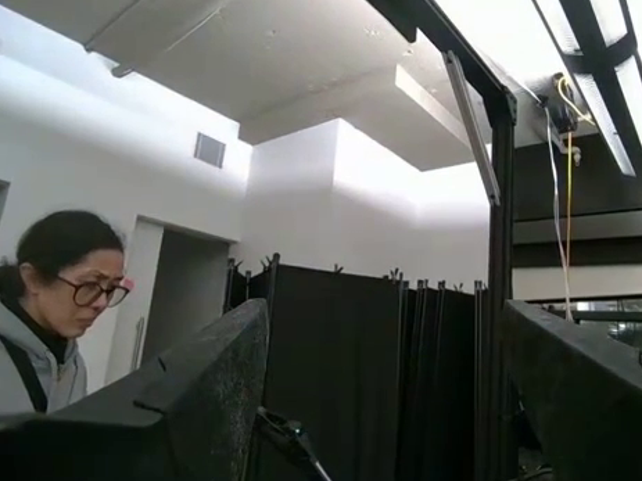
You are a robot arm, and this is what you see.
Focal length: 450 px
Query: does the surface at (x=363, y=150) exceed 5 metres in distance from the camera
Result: no
